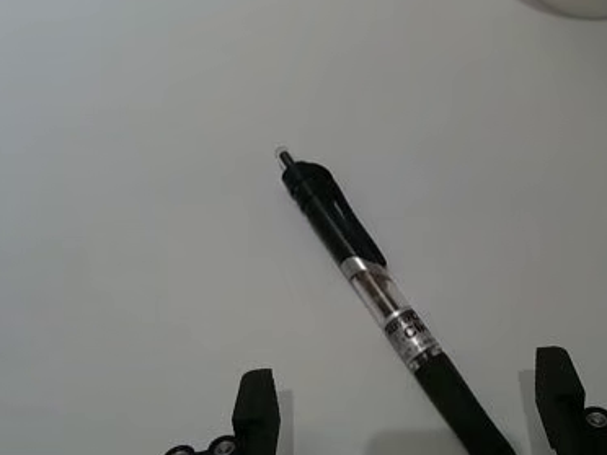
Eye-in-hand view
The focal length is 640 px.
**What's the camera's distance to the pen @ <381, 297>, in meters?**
0.226 meters.

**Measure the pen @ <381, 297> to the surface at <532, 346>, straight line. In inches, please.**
2.2 inches.

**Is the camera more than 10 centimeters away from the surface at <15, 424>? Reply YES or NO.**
YES.

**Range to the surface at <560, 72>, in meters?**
0.253 meters.

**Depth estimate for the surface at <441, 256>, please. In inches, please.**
9.1 inches.

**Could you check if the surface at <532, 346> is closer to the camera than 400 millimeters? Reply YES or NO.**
YES.

